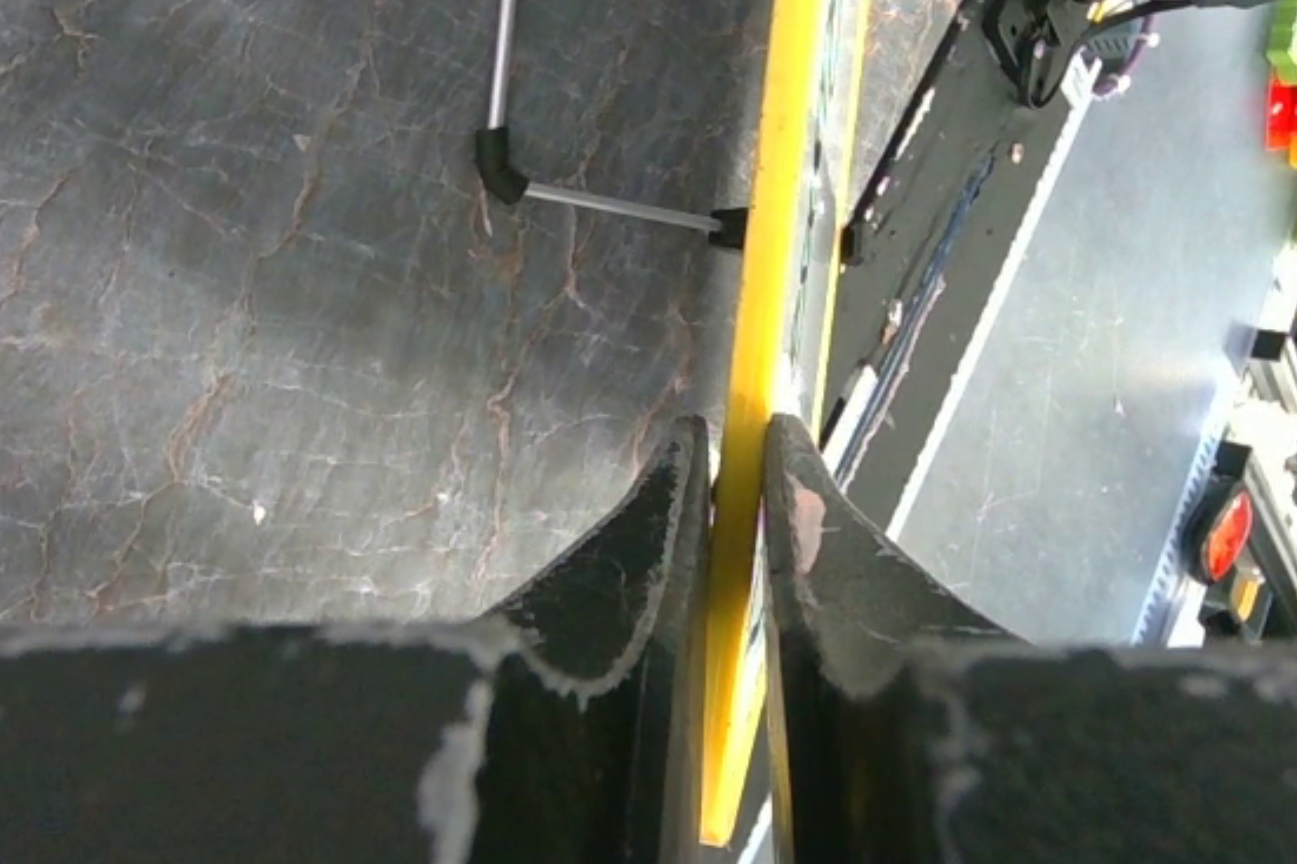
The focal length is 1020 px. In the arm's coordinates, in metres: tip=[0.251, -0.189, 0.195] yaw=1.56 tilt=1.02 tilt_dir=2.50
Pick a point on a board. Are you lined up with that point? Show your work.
Board: pixel (796, 177)
Spot straight below the gripper: (273, 324)
Error right in the image ≈ 0.001 m
Error up in the image ≈ 0.037 m
Image right, in the arm's axes = (cos(yaw), sin(yaw)) = (cos(1.56), sin(1.56)) = (0.011, 1.000)
Image up, in the arm's axes = (-sin(yaw), cos(yaw)) = (-1.000, 0.011)
Move = error right · image right + error up · image up = 0.001 · (0.011, 1.000) + 0.037 · (-1.000, 0.011) = (-0.037, 0.001) m
Goal = tip + move = (0.251, -0.189) + (-0.037, 0.001) = (0.214, -0.188) m
Distance to move = √((-0.037)² + 0.001²) = 0.037 m
Lined up (within 0.02 m)? 0.037 ≥ 0.02, so no
